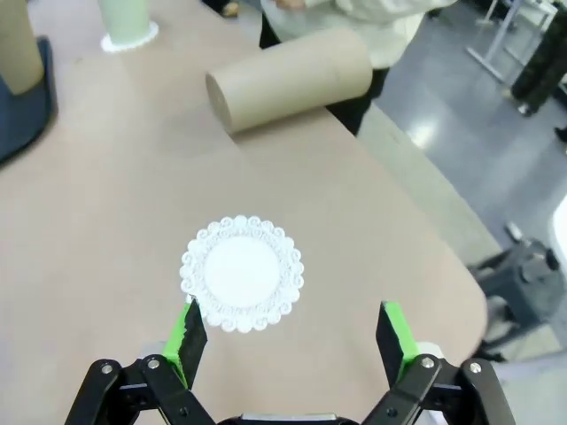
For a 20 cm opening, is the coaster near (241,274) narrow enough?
Yes.
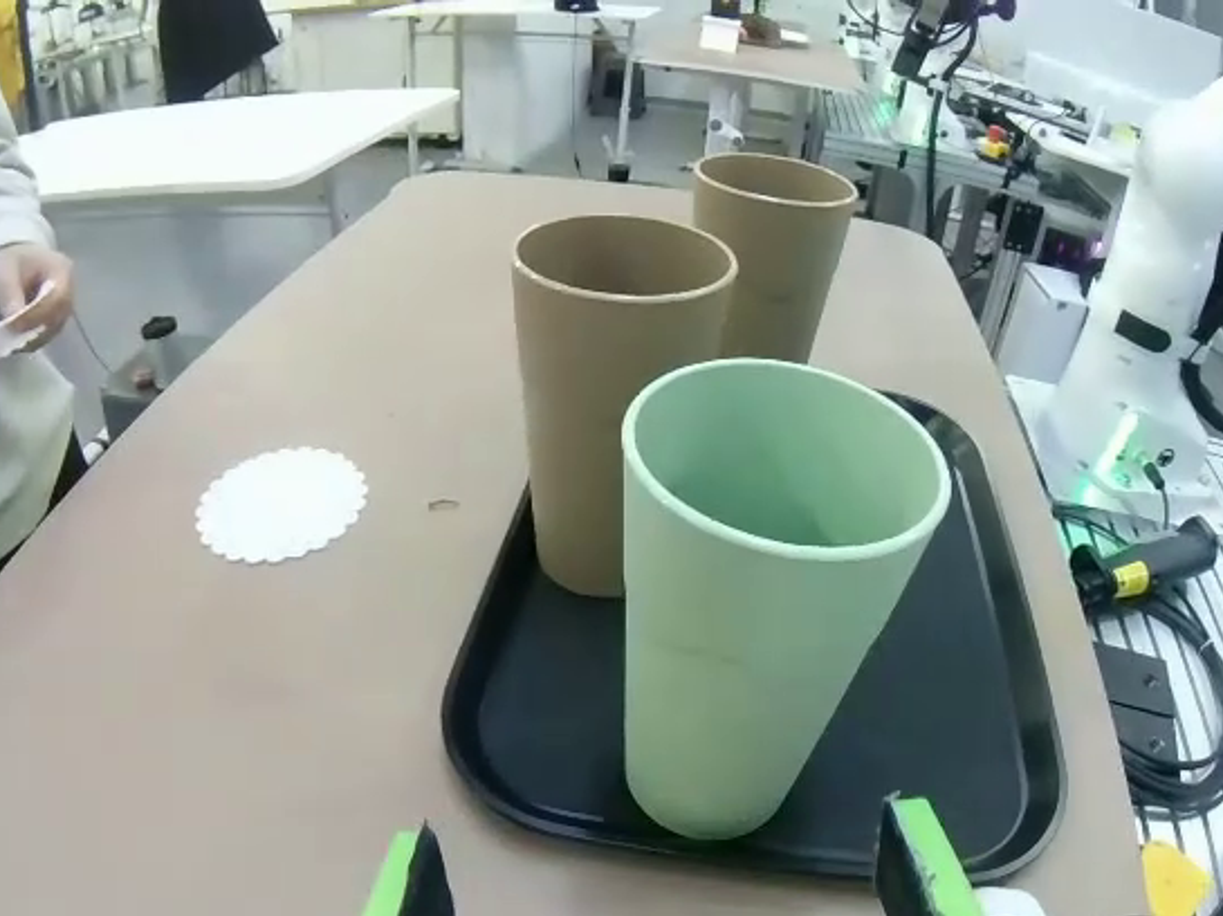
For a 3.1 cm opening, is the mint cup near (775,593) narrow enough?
No.
